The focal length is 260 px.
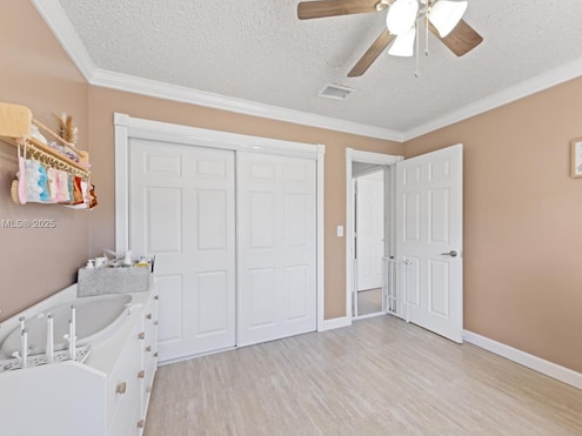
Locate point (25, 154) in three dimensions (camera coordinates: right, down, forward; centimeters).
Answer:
(-108, -25, 101)

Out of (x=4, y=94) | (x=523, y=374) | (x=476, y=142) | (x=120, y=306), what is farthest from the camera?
(x=476, y=142)

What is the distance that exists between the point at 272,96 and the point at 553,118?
2293 mm

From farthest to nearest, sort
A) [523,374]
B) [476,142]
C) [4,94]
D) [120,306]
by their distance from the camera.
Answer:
[476,142] → [523,374] → [120,306] → [4,94]

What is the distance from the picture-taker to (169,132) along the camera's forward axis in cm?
221

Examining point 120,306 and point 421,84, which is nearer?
point 120,306

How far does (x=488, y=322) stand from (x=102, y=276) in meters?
3.28

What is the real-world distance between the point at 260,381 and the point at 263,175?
1840 mm

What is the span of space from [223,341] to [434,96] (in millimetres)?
3062

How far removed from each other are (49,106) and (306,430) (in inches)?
93.8

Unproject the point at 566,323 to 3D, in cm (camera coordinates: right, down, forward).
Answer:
(208, 81, 204)

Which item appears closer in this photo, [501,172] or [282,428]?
[282,428]

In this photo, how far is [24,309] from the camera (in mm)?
1129

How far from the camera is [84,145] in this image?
6.28 ft

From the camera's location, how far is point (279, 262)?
273 centimetres

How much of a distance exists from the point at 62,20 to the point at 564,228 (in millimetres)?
3665

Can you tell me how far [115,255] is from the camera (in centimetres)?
192

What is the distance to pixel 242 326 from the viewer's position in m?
2.52

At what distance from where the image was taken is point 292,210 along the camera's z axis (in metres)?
2.81

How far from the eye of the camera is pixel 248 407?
1680mm

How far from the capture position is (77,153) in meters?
1.50

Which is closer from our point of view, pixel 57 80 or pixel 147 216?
pixel 57 80

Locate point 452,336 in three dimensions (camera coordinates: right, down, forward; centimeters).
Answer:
(162, 121, 266)
